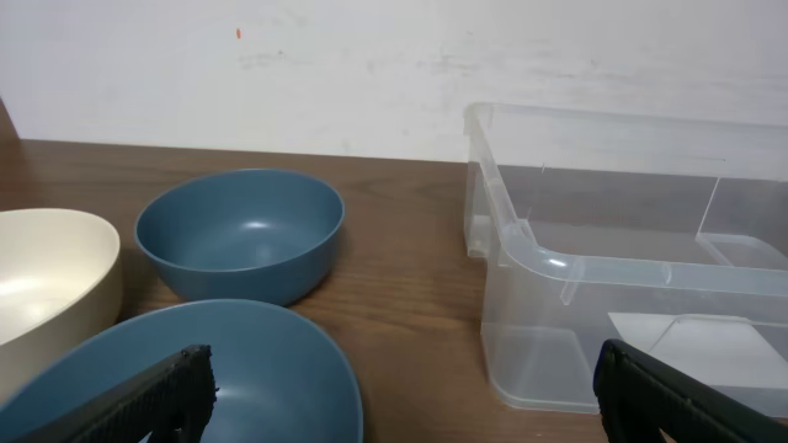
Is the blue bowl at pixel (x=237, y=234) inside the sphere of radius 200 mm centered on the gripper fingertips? No.
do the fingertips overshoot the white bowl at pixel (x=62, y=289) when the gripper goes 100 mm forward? No.
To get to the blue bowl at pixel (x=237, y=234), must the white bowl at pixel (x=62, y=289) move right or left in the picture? Right.
